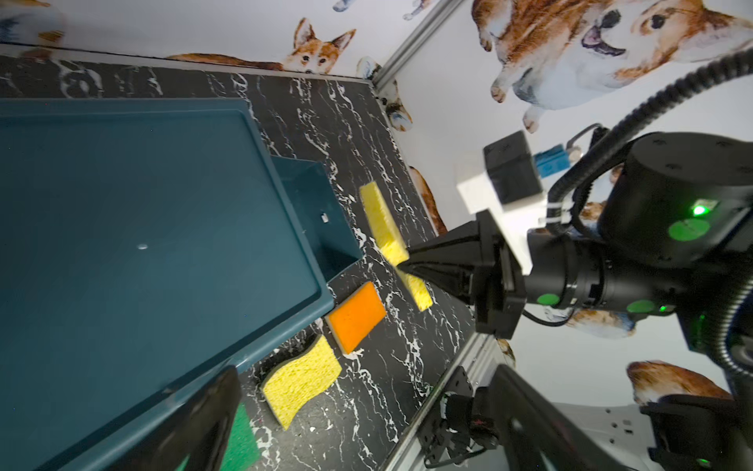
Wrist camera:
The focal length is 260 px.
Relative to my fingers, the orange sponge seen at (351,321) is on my left.
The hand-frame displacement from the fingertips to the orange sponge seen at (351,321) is 2.9 cm to the left, 25.6 cm down and 28.4 cm forward.
